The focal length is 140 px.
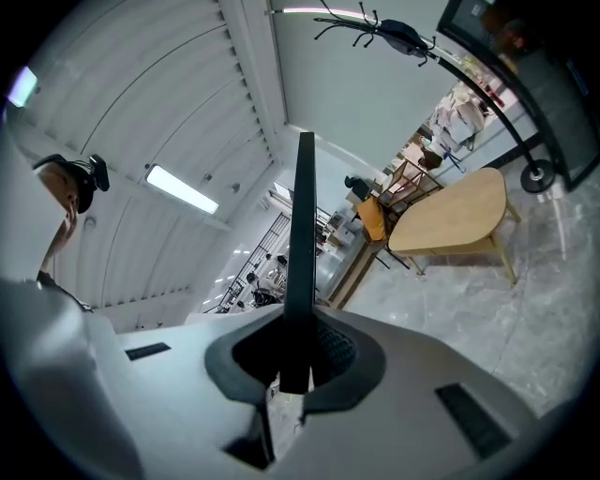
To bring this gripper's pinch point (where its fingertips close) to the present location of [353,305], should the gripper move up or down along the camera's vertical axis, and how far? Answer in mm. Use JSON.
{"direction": "down", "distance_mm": 966}

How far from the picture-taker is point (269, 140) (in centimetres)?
234.6

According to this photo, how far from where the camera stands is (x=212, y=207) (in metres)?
1.808

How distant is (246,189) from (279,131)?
4.486ft

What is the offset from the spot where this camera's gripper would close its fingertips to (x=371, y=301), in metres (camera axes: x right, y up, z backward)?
(0.872, -0.757, -1.443)

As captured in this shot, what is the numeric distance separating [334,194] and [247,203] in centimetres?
191.6

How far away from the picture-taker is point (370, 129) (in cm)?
138.9

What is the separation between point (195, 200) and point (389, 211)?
104.53 inches

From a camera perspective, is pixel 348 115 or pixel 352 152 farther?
pixel 352 152

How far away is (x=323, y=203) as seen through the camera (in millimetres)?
3835

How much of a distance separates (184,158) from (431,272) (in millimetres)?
2889

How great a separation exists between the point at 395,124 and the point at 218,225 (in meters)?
3.049

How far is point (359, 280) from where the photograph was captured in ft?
7.100

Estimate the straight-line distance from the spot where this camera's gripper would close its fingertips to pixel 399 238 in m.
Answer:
1.227

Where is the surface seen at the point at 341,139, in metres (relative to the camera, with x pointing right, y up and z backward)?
(0.592, 1.409, -1.806)

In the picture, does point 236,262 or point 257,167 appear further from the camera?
point 236,262

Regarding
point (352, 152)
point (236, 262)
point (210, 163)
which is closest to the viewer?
point (210, 163)

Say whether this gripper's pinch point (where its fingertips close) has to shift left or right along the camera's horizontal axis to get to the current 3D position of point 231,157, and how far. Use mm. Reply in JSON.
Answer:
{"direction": "left", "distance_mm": 1121}

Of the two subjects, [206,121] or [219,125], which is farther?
[219,125]

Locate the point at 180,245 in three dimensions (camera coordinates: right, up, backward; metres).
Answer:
(-2.099, -0.169, -2.034)

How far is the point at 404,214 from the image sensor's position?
117.1 centimetres

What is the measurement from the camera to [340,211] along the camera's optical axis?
10.940 feet

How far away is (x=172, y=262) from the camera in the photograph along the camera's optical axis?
202.3cm

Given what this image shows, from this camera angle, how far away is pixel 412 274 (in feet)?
3.835

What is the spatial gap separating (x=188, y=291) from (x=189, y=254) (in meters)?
1.100

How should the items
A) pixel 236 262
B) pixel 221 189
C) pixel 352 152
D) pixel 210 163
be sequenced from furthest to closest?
1. pixel 236 262
2. pixel 221 189
3. pixel 352 152
4. pixel 210 163

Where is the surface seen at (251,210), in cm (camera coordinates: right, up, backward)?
(-108.0, 54.8, -298.4)
